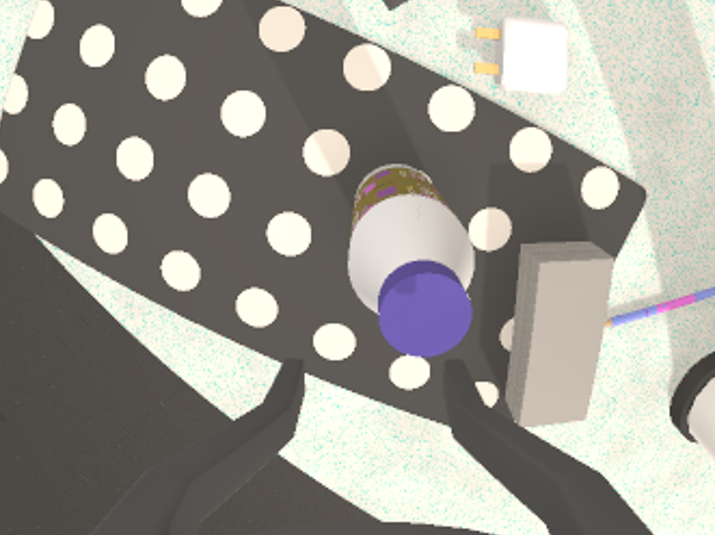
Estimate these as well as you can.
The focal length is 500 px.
1. does the bottle near (405, 236) sit further than 8 cm away from the lens
(yes/no)
Yes
2. If I drew a straight line from the charger near (528, 55) to the pen near (666, 305), how long would it be (centimeters)? Tell me briefly.
~22.4 cm
3. I'm wondering how far the surface at (532, 398) is from the surface at (422, 346). (in centimeters) Tell me briefly.
About 19.6 cm, straight-line.
4. Assess if the charger near (528, 55) is at a larger distance from the camera than the block near (558, 331). (yes/no)
No
5. Estimate how far the block near (558, 331) lies from the bottle near (405, 236) in the physical scene. (in centimeters) Tell me briefly.
The distance is about 17.2 cm.
6. Depth estimate for the surface at (234, 272), please. (in centimeters) Tell me briefly.
33.5 cm from the camera.
